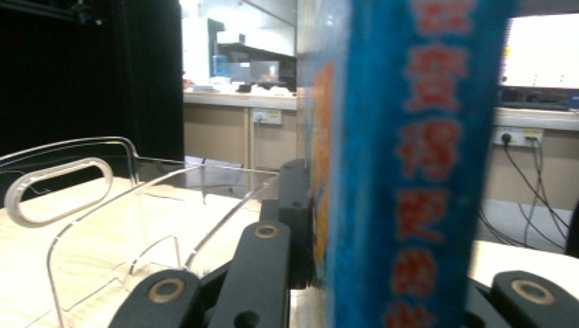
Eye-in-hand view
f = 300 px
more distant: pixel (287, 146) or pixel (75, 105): pixel (287, 146)
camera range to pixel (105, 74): 1.26 m
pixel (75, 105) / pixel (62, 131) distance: 0.12 m
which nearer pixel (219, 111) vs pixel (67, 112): pixel (67, 112)
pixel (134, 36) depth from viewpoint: 1.30 m
